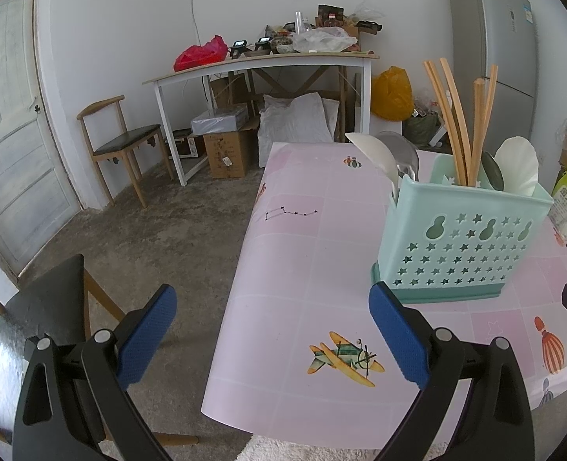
Does the pink table at column 304, row 268 or the mint-green utensil caddy at column 465, row 241 sit farther from the camera? Return JSON. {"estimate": "pink table"}
What's the distance to the cluttered white desk at column 259, row 61 from the camera position (inches)? Return JSON. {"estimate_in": 33.8}
how much further is pixel column 204, row 22 than pixel column 364, row 367 from the cam
Answer in inches. Return JSON. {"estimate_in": 58.9}
